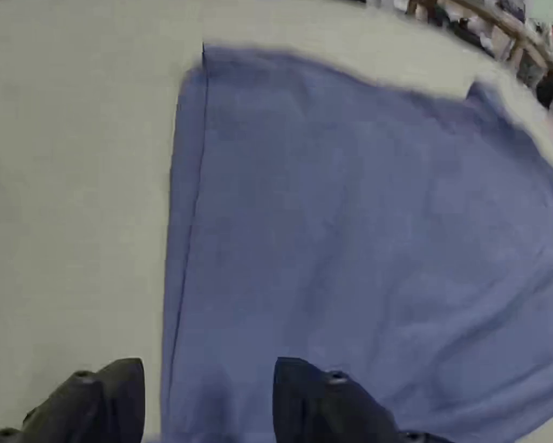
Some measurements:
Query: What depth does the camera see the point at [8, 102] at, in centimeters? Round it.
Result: 23
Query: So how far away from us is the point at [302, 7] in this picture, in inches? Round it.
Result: 25
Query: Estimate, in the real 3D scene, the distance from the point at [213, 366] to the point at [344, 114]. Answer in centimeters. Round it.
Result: 27
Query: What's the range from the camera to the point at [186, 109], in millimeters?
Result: 272
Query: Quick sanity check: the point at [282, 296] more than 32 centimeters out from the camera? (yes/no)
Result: No.
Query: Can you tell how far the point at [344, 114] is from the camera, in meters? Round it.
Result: 0.32
